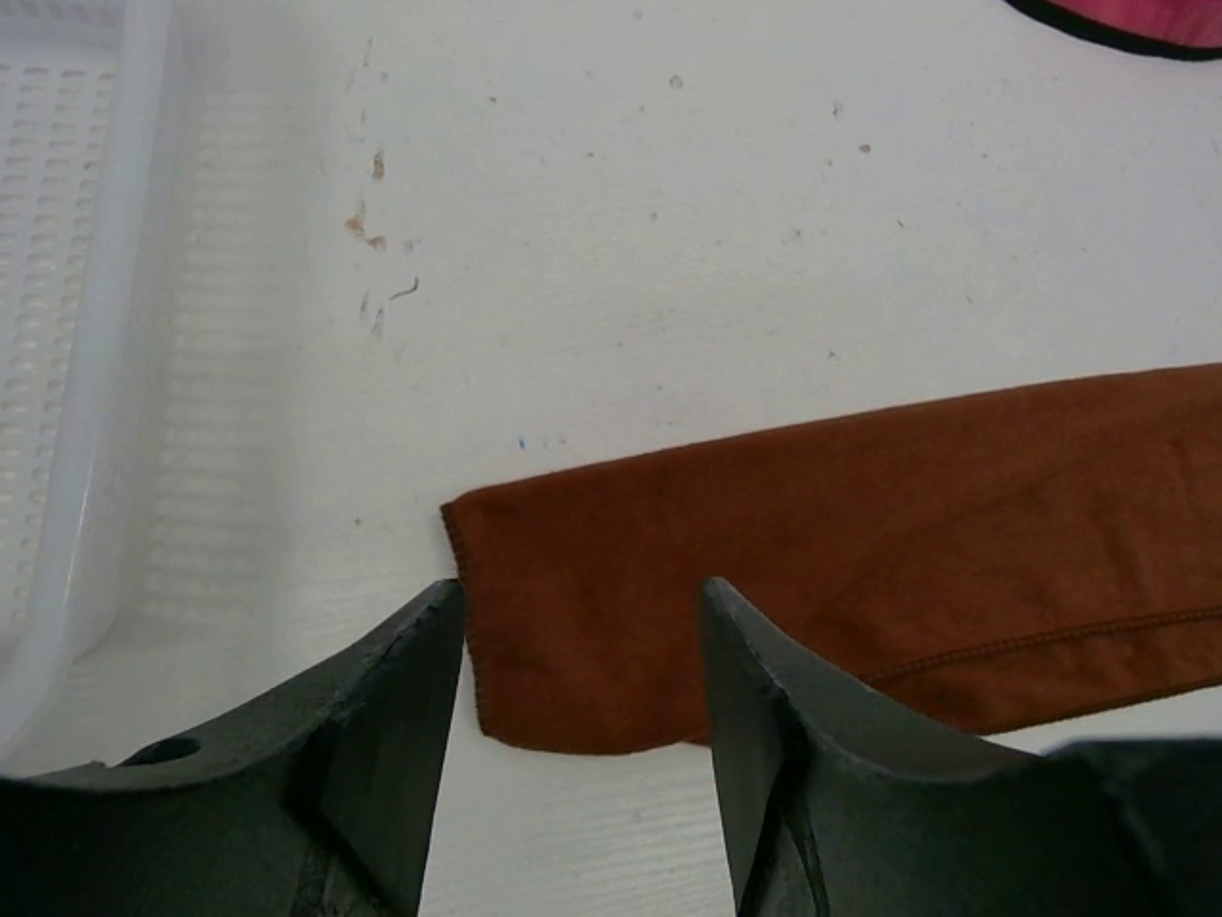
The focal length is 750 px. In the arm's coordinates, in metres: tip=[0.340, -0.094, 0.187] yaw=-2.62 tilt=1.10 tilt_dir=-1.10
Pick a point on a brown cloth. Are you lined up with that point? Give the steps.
Brown cloth: at (1003, 554)
Going straight down, the gripper lands at: (551, 626)
Gap right in the image ≈ 0.211 m
Gap up in the image ≈ 0.034 m
Image right, in the arm's axes = (cos(yaw), sin(yaw)) = (cos(-2.62), sin(-2.62)) = (-0.867, -0.498)
Image up, in the arm's axes = (-sin(yaw), cos(yaw)) = (0.498, -0.867)
Move = gap right · image right + gap up · image up = 0.211 · (-0.867, -0.498) + 0.034 · (0.498, -0.867) = (-0.166, -0.135) m
New position = tip + move = (0.340, -0.094) + (-0.166, -0.135) = (0.174, -0.229) m
Distance to move = √((-0.166)² + (-0.135)²) = 0.214 m
Lined up (within 0.02 m)? 0.214 ≥ 0.02, so no
